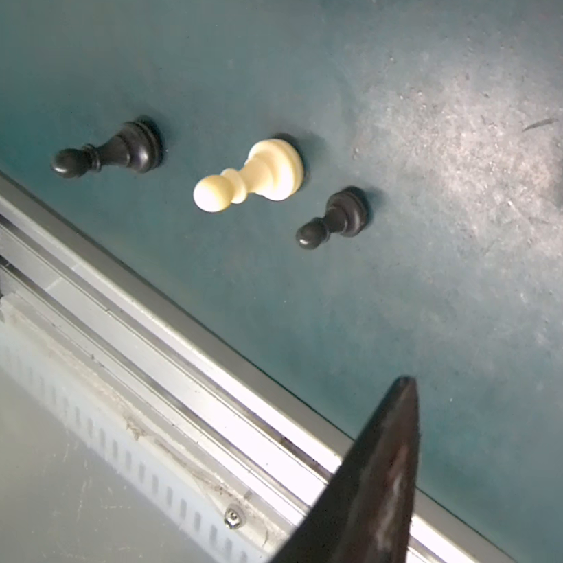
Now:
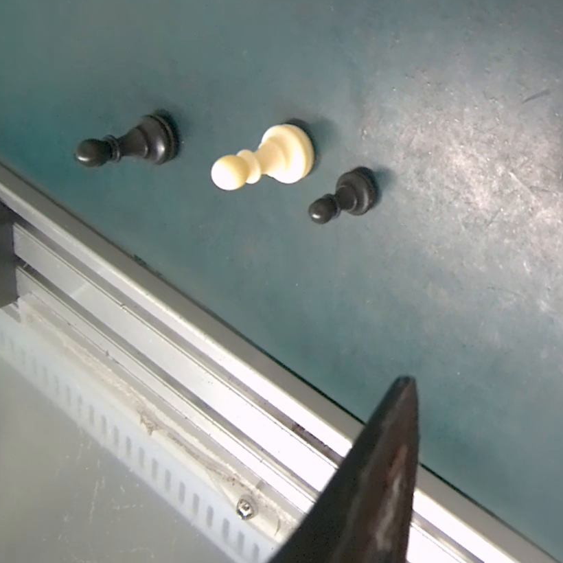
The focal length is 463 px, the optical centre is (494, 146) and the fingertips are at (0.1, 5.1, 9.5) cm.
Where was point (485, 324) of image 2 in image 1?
[479, 353]
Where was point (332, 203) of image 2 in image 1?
[321, 227]
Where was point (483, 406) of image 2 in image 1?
[476, 433]
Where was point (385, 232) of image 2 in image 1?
[377, 254]
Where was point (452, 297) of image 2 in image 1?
[445, 324]
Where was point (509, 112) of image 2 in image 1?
[508, 139]
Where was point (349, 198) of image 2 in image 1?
[339, 221]
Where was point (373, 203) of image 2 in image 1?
[365, 225]
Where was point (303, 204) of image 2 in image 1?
[290, 227]
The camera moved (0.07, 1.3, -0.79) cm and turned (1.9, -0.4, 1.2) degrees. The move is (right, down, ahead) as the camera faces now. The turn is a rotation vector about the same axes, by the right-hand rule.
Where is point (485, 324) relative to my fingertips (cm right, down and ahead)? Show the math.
Same point in image 1: (479, 353)
Lens distortion: small
With the camera's turn undone = (479, 353) rotated by (-1.9, 0.4, -1.2) degrees = (487, 372)
Parallax in y = 372 - 324 = 48 px
Pixels from centre = 372 - 146 = 226 px
Depth = (focal length * move down - pixels from centre * move ahead) / parallax = (463 * 1.3 - 226 * (-0.79)) / 48 = (601.9 - (-178.54)) / 48 = 780.44 / 48 = 16.3 cm
Right of the camera: about -0.3 cm
Down from the camera: about 5.9 cm
From the fingertips = (right, down, depth) - fingertips = (-0.3, 5.9, 16.3) - (0.1, 5.1, 9.5) = (-0.4, 0.8, 6.8) cm
Between the fingers? no
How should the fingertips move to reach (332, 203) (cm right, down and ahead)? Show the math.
Same point in image 1: (321, 227)
Lens distortion: small
With the camera's turn undone = (321, 227) rotated by (-1.9, 0.4, -1.2) degrees = (325, 246)
Parallax in y = 246 - 203 = 43 px
Pixels from centre = 246 - 146 = 100 px
Depth = (focal length * move down - pixels from centre * move ahead) / parallax = (463 * 1.3 - 100 * (-0.79)) / 43 = (601.9 - (-79)) / 43 = 680.9 / 43 = 15.8 cm
Right of the camera = (x - centre x) * depth / focal length = (332 - 494) * 15.8 / 463 = -5.5 cm
Down from the camera = (y - centre y) * depth / focal length = (203 - 146) * 15.8 / 463 = 1.9 cm
From the fingertips = (right, down, depth) - fingertips = (-5.5, 1.9, 15.8) - (0.1, 5.1, 9.5) = (-5.6, -3.2, 6.3) cm
Between the fingers? no
